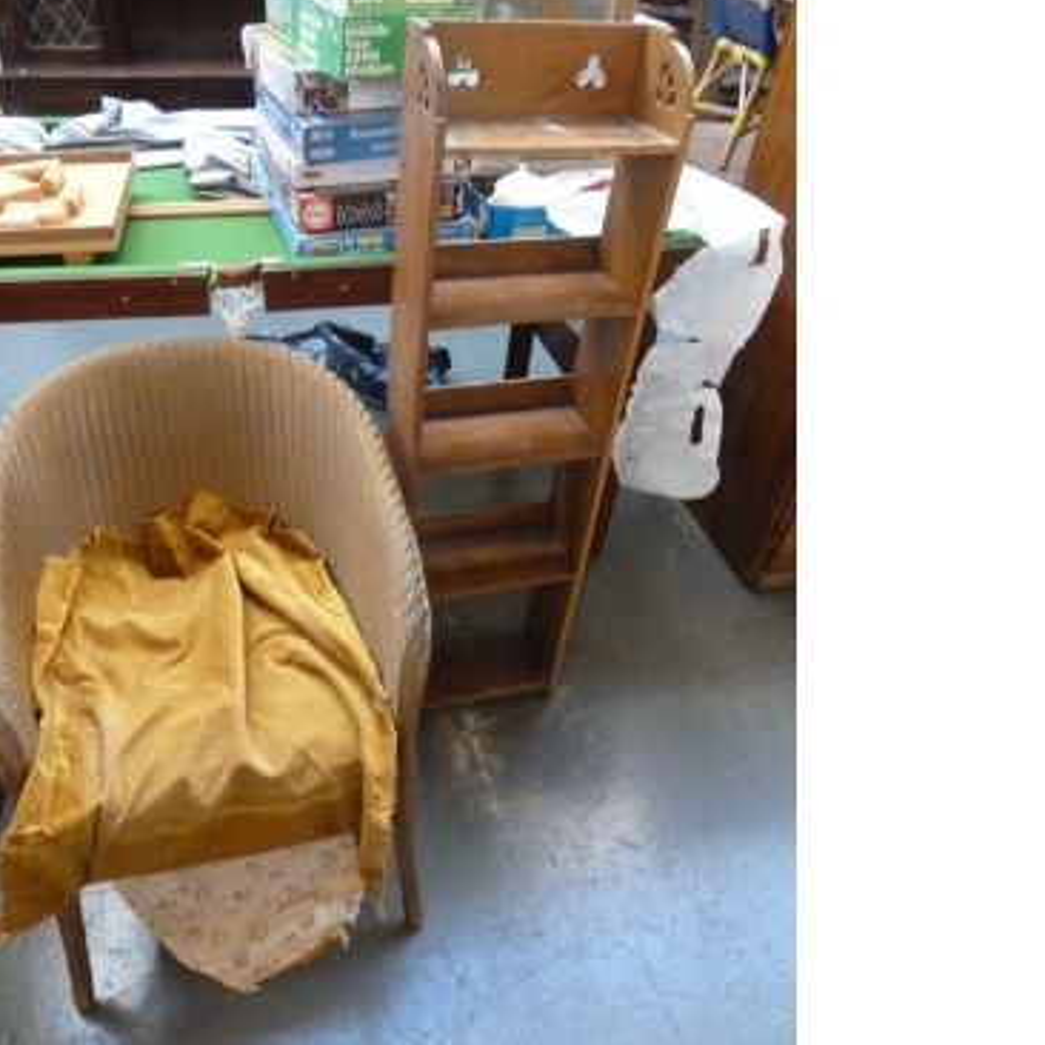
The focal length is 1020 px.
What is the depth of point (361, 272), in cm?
148.1
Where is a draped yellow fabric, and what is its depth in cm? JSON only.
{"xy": [195, 709], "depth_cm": 125.6}
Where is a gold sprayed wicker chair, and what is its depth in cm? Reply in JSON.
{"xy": [149, 466], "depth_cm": 150.3}
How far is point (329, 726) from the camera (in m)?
1.25
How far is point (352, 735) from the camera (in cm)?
123.9
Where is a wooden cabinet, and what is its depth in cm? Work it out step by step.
Location: (526, 295)
Edges: (486, 695), (555, 27)
Size in pixels = √((555 − 486)² + (695 − 27)²) = 672 px
True size ≈ 86.5 cm
Depth = focal length × true size / size in pixels = 1020 × 86.5 / 672 = 131.3 cm
